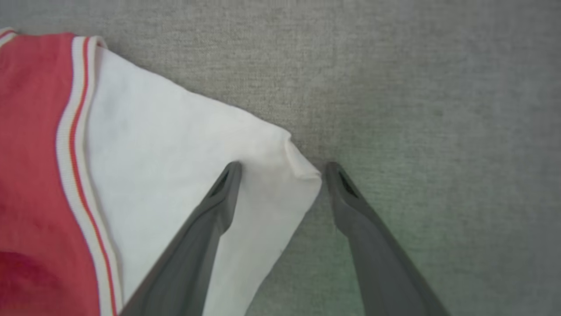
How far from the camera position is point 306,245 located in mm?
108

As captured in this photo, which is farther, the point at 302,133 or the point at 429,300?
the point at 302,133

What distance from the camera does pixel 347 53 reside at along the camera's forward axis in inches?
3.74

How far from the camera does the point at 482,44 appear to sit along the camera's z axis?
8.8 cm

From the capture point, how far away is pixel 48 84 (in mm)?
107

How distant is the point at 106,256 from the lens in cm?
11.1

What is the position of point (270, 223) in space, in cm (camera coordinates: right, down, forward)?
(-0.4, 3.4, 10.8)

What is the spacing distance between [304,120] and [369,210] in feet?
0.159

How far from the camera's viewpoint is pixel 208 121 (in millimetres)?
104

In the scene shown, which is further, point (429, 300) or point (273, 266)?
point (273, 266)

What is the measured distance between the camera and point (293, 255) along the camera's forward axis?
10.9cm

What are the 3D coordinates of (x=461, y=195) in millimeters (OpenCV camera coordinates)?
(84, 18, 95)

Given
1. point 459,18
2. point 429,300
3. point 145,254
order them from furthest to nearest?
point 145,254 > point 459,18 > point 429,300

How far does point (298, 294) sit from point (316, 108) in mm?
95

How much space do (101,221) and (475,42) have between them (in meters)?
0.201

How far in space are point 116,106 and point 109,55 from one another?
26 millimetres

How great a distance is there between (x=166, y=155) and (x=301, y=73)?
77mm

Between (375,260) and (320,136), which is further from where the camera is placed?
(320,136)

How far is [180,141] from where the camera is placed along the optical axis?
10.7cm

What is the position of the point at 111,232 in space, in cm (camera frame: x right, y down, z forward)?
(-9.0, 4.1, 11.2)

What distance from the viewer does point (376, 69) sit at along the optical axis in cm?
9.6

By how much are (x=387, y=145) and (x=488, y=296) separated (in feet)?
0.291

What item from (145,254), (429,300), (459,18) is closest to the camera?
(429,300)
